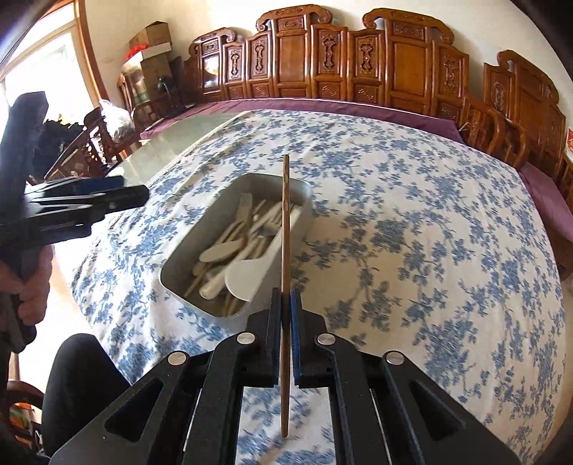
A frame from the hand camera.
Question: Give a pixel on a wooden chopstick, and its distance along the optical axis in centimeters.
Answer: column 285, row 215, 15.8 centimetres

